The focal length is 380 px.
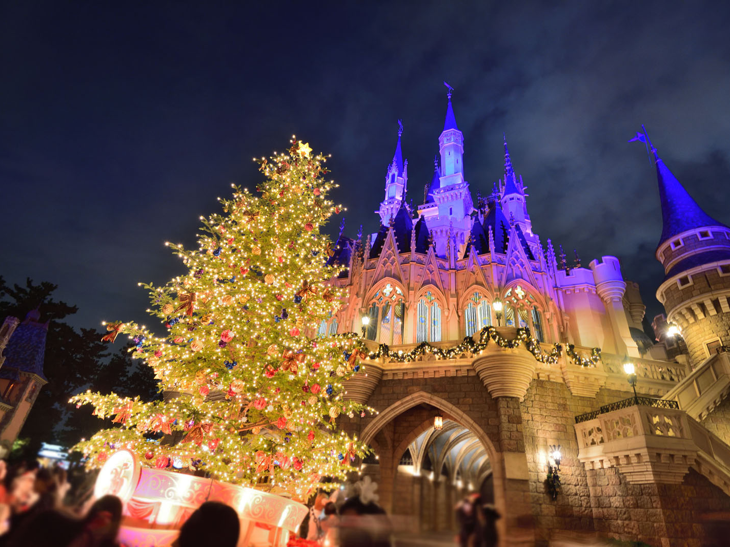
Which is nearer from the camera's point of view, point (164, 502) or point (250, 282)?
point (164, 502)

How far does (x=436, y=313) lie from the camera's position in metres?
18.4

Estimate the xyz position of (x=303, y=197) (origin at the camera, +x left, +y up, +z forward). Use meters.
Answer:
(1.74, 2.18, 11.07)

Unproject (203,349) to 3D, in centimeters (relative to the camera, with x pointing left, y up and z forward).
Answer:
(365, -171, 886)

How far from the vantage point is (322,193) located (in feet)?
37.6

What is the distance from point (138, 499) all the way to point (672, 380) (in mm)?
18277

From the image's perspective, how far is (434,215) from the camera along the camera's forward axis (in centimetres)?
2698

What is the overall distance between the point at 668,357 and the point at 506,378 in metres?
19.9

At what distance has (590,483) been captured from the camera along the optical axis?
39.7ft

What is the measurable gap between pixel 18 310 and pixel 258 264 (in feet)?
99.2

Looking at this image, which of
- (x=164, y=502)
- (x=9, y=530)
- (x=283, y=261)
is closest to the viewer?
(x=9, y=530)

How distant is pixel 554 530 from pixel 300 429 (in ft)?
28.0

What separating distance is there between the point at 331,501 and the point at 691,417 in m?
10.3

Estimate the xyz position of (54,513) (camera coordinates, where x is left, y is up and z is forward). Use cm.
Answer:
(189, -146, 242)

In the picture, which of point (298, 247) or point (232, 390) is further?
point (298, 247)

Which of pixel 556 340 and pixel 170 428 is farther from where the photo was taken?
pixel 556 340

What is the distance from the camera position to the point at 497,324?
56.0 feet

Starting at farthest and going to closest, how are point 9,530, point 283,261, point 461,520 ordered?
point 283,261, point 461,520, point 9,530

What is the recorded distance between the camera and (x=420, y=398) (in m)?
14.2

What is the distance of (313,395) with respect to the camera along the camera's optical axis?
29.4ft

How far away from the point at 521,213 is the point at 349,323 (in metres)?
14.9

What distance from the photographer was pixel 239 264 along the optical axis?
9848mm

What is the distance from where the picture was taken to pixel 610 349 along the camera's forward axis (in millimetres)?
17835
